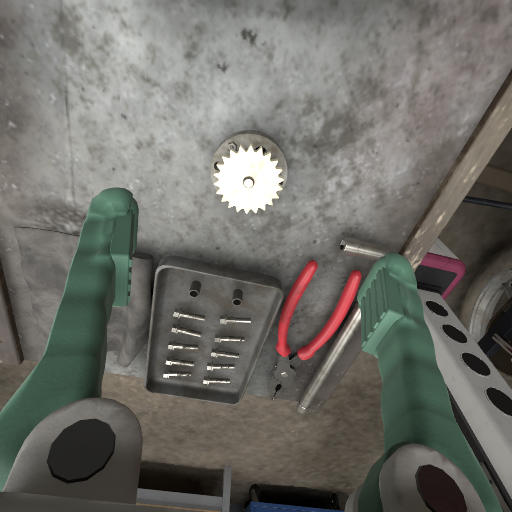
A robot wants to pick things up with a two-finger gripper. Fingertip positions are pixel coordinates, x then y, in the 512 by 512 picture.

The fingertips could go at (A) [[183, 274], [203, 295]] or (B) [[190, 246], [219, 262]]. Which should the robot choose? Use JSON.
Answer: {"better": "A", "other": "misses"}

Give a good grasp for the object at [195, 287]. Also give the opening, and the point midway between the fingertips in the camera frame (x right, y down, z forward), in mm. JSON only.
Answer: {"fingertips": [[183, 273], [203, 296]], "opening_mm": 32, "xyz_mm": [-59, 28, 290]}

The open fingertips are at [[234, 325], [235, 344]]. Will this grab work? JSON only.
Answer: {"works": true}

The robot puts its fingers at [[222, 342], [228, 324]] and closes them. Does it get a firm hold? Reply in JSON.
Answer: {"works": true}

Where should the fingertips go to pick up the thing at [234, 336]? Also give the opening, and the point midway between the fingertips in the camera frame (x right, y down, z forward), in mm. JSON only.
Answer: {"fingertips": [[228, 343], [234, 325]], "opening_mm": 29, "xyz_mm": [-26, 84, 329]}

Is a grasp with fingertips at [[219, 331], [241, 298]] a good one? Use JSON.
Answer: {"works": false, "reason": "blocked"}

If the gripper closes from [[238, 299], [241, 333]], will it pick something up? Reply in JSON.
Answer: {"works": false, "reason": "blocked"}

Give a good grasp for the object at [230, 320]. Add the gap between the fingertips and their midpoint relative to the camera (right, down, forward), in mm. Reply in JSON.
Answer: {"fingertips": [[233, 325], [237, 304]], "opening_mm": 29, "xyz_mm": [-21, 60, 313]}

